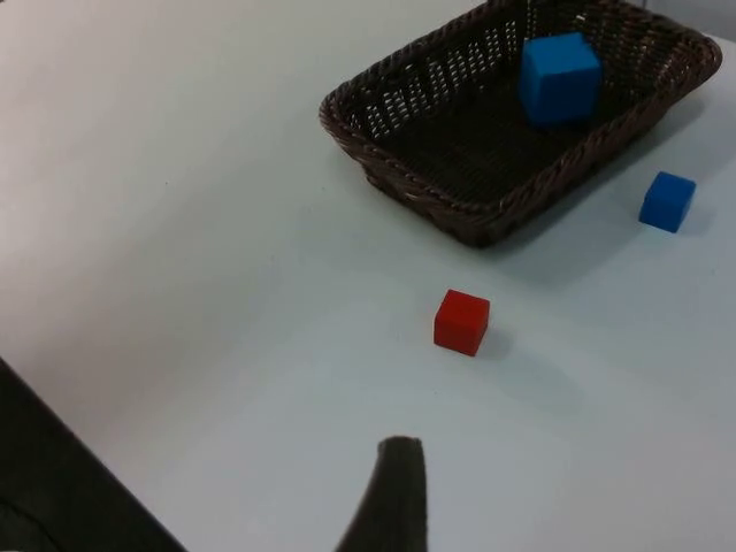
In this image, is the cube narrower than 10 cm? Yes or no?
Yes.

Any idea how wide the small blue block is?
roughly 3.1 cm

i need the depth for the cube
Approximately 56.2 cm.

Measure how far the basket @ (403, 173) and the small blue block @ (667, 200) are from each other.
Straight line: 19.4 cm.

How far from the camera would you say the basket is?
Close to 50.2 cm.

